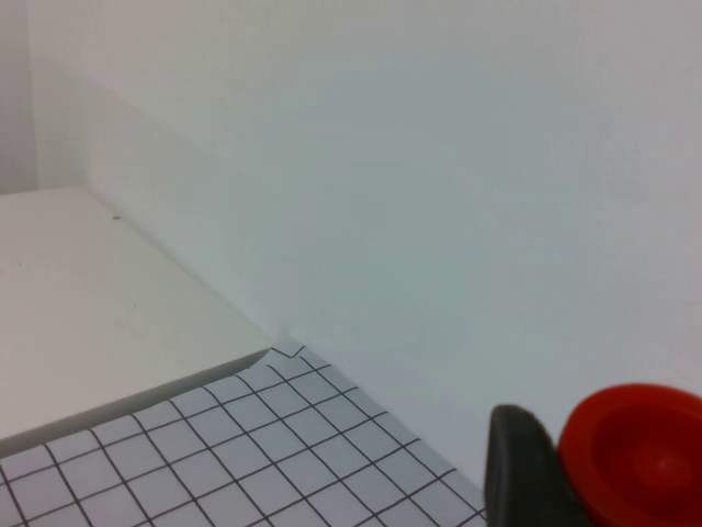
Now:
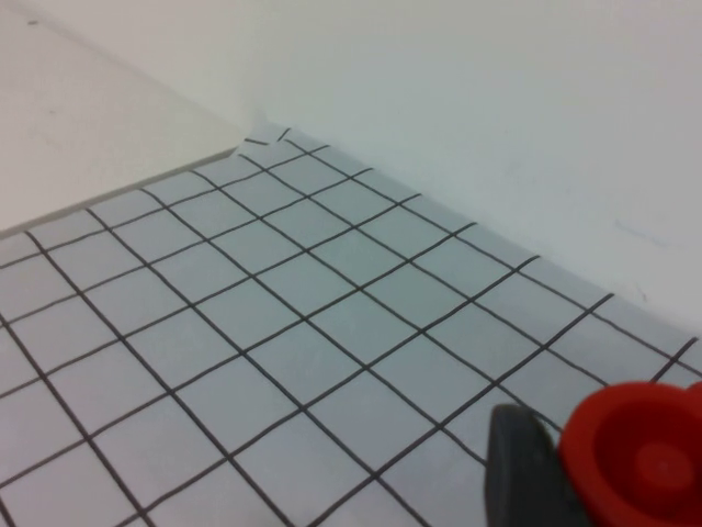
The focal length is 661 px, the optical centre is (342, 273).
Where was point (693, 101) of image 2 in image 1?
[533, 404]
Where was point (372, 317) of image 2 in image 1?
[346, 502]
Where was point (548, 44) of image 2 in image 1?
[462, 352]
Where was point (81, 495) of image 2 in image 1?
out of view
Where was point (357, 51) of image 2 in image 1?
[354, 319]
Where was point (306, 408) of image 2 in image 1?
out of view
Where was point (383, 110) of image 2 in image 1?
[367, 357]
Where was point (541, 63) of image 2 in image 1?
[458, 360]
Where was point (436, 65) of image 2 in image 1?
[401, 343]
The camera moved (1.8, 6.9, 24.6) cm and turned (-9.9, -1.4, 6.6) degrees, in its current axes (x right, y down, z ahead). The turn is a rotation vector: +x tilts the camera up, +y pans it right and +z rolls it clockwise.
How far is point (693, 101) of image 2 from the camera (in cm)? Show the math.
Match in image 1: (533, 404)
Lens distortion: small
Without the rotation = (533, 404) rotated by (9.9, 1.4, -6.6) degrees = (555, 266)
Shift in y = 266 - 101 = 165 px
Pixels from centre = 266 - 273 = -7 px
Depth = (focal length * move down - pixels from centre * move ahead) / shift = (661 * 6.9 - (-7) * 24.6) / 165 = (4560.9 - (-172.2)) / 165 = 4733.1 / 165 = 28.7 cm
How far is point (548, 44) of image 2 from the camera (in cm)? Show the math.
Match in image 1: (462, 352)
Lens distortion: small
Without the rotation = (462, 352) rotated by (9.9, 1.4, -6.6) degrees = (480, 222)
Shift in y = 222 - 44 = 178 px
Pixels from centre = 222 - 273 = -51 px
Depth = (focal length * move down - pixels from centre * move ahead) / shift = (661 * 6.9 - (-51) * 24.6) / 178 = (4560.9 - (-1254.6)) / 178 = 5815.5 / 178 = 32.7 cm
